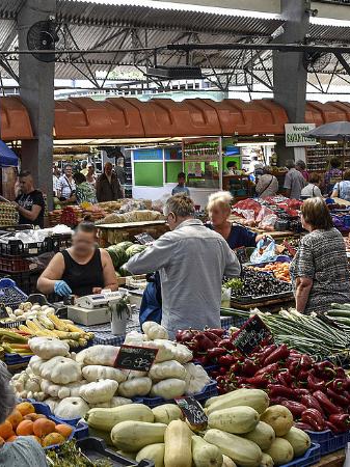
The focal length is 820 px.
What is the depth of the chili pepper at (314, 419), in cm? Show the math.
Edge pixels: (299, 422), (327, 422)
Physical size ≈ 13.2 cm
Apparent size = 327 - 299 = 28 px
Depth = focal length · physical size / apparent size = 820 · 13.2 / 28 = 386.6 cm
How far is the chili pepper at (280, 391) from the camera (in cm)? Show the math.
Edge pixels: (267, 391), (297, 394)
Physical size ≈ 14.9 cm
Apparent size = √((297 - 267)² + (394 - 391)²) = 30 px
Depth = focal length · physical size / apparent size = 820 · 14.9 / 30 = 407.3 cm
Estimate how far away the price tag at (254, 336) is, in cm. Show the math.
Edge pixels: (237, 349), (267, 325)
Physical size ≈ 21.2 cm
Apparent size = √((267 - 237)² + (349 - 325)²) = 38 px
Depth = focal length · physical size / apparent size = 820 · 21.2 / 38 = 457.5 cm
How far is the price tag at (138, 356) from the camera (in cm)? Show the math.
Edge pixels: (116, 356), (154, 360)
Physical size ≈ 18.9 cm
Apparent size = √((154 - 116)² + (360 - 356)²) = 38 px
Depth = focal length · physical size / apparent size = 820 · 18.9 / 38 = 407.8 cm
